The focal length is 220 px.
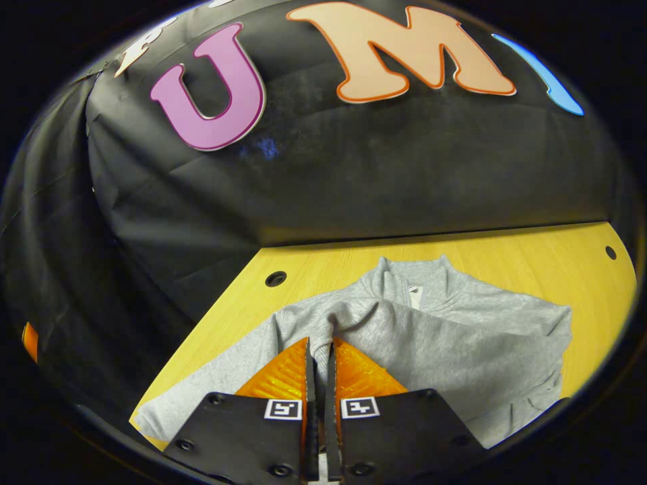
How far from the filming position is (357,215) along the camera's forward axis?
45.1cm

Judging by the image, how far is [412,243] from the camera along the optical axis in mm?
456

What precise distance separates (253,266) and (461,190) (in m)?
0.547

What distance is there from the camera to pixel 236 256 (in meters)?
0.597

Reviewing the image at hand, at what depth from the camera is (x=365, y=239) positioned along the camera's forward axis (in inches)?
20.23

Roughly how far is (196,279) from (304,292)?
1.432 feet

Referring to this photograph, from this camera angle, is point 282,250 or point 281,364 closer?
point 281,364

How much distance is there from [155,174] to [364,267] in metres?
0.569

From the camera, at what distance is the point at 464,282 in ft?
0.951

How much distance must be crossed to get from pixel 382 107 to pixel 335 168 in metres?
0.161

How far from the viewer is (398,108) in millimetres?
280

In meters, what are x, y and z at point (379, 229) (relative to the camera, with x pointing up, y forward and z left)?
(0.033, 0.461, -0.123)

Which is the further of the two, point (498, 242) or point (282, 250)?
point (282, 250)

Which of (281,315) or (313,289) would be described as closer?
(281,315)

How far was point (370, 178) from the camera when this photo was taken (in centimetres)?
38.9

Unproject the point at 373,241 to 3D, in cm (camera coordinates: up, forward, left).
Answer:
(0.3, 51.0, -11.9)

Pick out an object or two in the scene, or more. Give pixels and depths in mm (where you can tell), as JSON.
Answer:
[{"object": "black booth wall", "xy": [360, 175], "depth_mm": 388}, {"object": "grey garment", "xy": [461, 337]}]

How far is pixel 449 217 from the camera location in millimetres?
391
